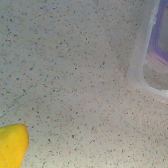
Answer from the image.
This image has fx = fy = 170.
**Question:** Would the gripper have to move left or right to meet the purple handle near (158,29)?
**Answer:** right

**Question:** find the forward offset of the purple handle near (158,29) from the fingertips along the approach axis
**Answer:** 22.8 cm

